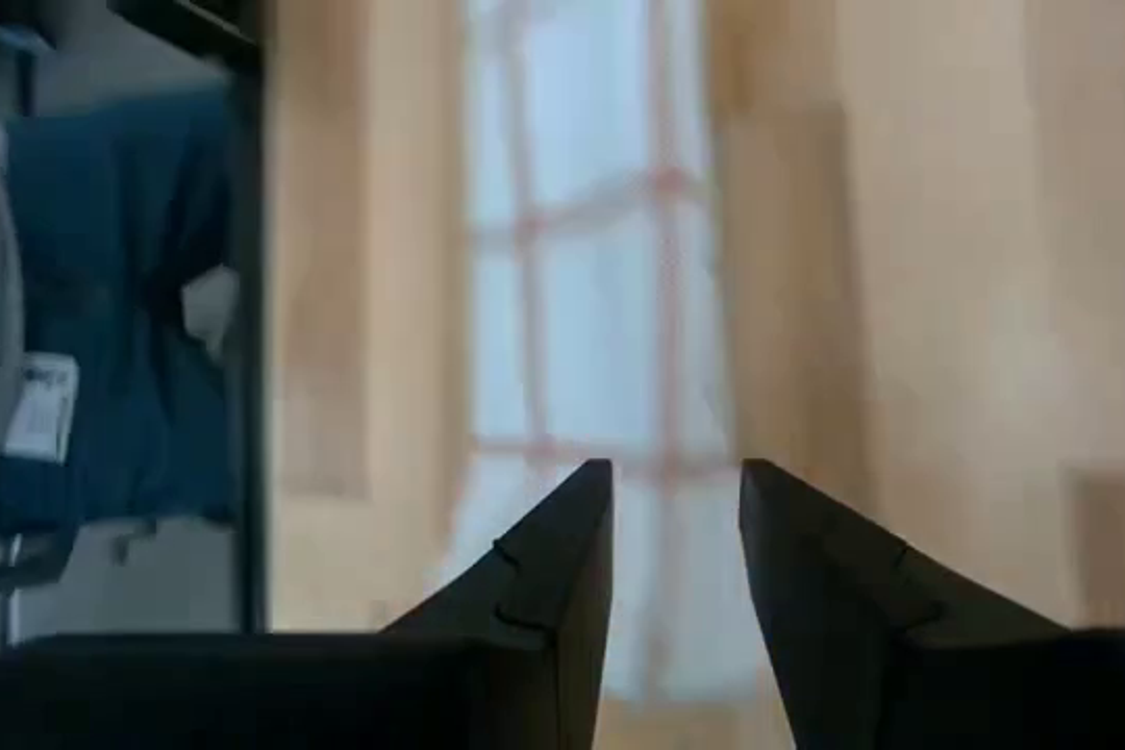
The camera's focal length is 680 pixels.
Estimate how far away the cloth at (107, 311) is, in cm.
70.3
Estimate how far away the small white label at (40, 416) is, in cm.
66.7
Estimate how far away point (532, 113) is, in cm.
25.0
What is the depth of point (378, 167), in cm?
27.6
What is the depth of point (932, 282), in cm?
19.1
